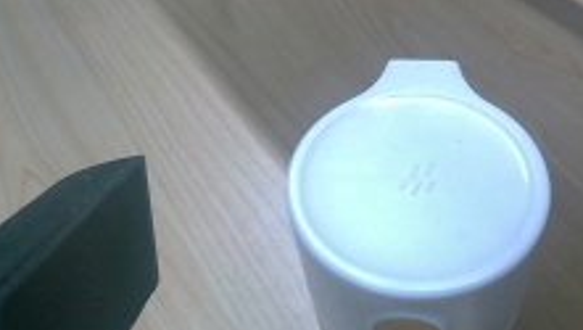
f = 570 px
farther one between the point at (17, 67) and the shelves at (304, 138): shelves not found
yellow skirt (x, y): yellow skirt not found
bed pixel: bed not found
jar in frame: yes
